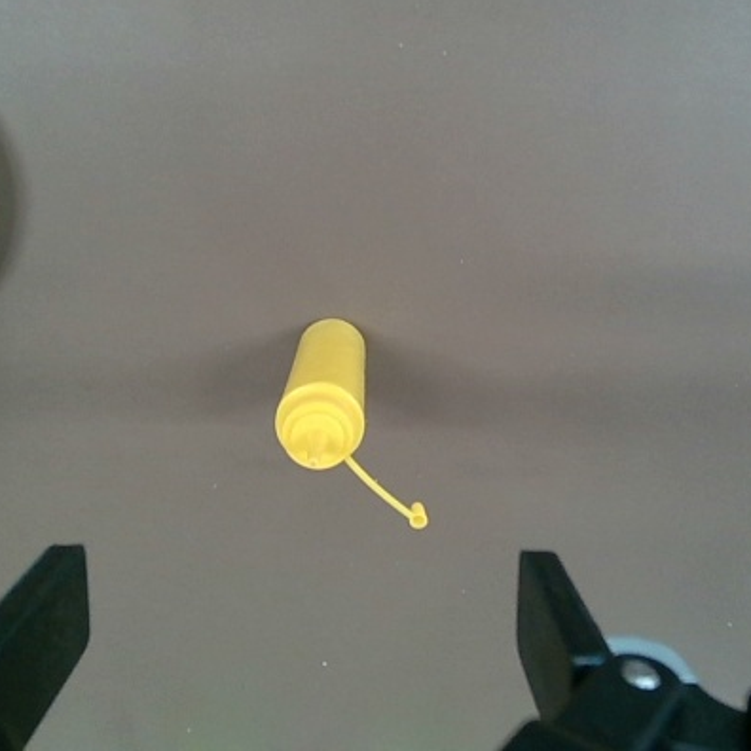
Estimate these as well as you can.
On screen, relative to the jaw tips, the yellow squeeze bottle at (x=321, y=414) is higher.
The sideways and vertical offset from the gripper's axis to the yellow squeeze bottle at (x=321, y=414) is 0.006 m to the left and 0.023 m down.
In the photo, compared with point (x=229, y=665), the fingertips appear higher.
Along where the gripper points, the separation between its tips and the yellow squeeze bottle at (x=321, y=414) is 0.208 m.
